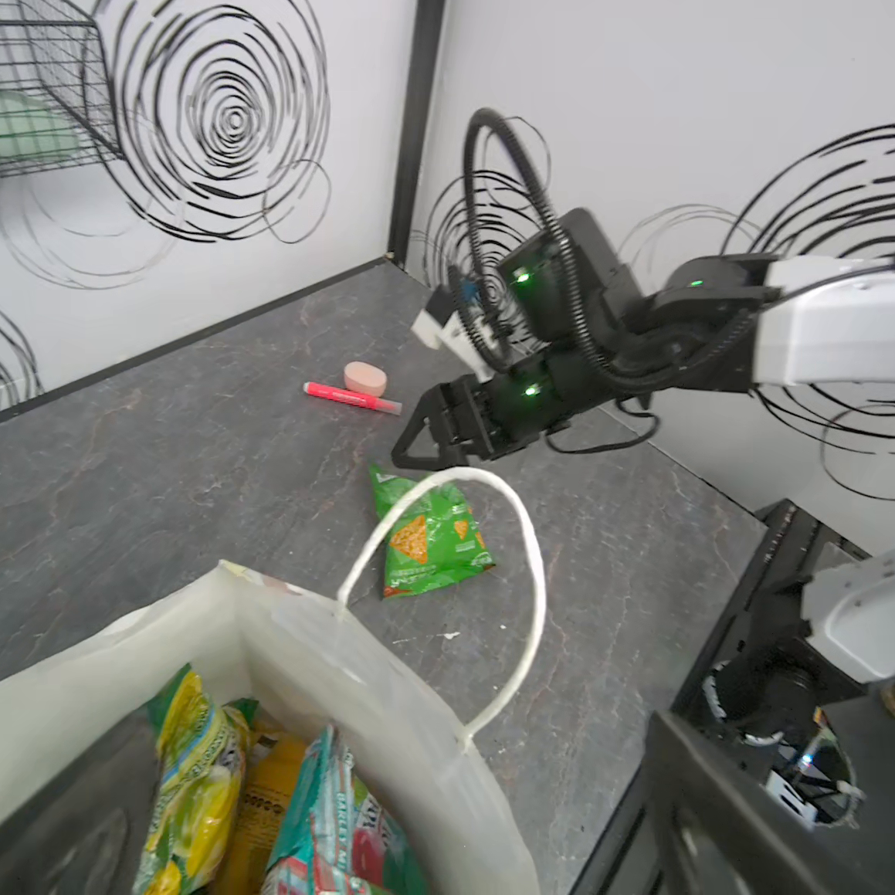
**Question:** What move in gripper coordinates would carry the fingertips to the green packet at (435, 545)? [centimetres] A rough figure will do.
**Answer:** right 3; down 24; forward 36

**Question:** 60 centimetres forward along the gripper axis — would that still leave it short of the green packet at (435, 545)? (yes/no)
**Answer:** No.

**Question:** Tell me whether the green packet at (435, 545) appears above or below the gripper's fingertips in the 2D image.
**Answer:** Above.

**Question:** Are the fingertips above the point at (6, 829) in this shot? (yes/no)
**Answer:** Yes.

